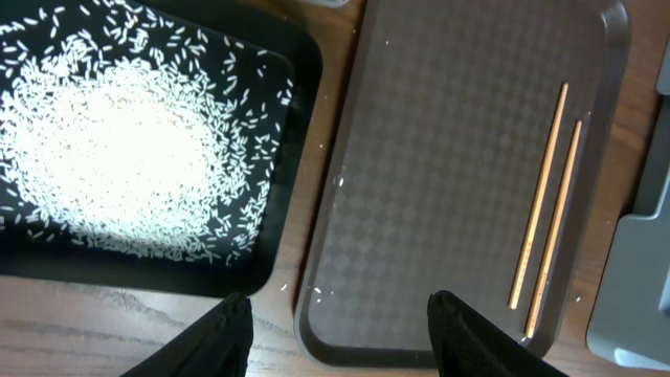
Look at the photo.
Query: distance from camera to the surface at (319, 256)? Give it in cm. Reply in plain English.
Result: 28.2 centimetres.
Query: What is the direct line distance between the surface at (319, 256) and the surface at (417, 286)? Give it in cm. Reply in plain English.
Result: 10.3 centimetres
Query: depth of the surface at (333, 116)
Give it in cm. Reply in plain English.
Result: 27.5 centimetres, roughly.
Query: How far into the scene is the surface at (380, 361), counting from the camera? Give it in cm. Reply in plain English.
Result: 30.7 centimetres, roughly.
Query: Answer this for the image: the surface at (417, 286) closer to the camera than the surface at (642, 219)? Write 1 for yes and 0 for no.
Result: 1
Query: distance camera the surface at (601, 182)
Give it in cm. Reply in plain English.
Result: The surface at (601, 182) sits about 38.9 centimetres away.
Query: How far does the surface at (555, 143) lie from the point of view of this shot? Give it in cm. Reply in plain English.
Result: It's about 35.5 centimetres away.
